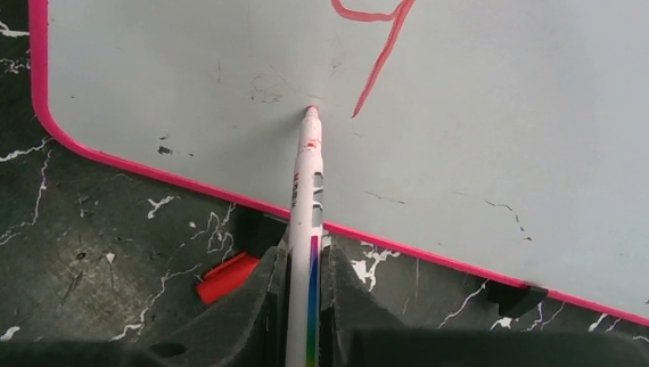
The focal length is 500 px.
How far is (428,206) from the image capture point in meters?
0.24

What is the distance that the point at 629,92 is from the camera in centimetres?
18.2

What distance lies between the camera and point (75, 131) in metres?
0.21

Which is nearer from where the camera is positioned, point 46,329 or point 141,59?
point 141,59

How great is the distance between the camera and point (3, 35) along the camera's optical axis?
9.26 inches

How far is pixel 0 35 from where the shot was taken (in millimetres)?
235

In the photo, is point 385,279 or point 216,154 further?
point 385,279

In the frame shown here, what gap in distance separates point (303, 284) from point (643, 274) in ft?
0.76

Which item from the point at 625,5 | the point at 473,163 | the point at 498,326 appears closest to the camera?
the point at 625,5

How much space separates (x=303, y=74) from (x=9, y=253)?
0.551 feet

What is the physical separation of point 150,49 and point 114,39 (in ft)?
0.04

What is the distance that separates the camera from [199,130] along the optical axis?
21.0 centimetres

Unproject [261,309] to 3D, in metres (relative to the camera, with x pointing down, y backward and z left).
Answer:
(0.024, -0.095, 0.012)

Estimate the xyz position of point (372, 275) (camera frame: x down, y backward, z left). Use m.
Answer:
(0.054, -0.286, -0.028)

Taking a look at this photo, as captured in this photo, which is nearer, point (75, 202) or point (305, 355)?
point (305, 355)

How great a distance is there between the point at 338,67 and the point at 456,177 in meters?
0.08

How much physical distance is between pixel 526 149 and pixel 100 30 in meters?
0.17

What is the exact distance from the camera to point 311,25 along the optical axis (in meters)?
0.17

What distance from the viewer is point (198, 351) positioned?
2.82 inches

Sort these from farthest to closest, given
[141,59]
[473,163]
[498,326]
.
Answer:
[498,326] → [473,163] → [141,59]

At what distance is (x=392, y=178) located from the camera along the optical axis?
225 millimetres

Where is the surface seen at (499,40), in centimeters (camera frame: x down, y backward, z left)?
(-4.9, -17.0, -6.0)
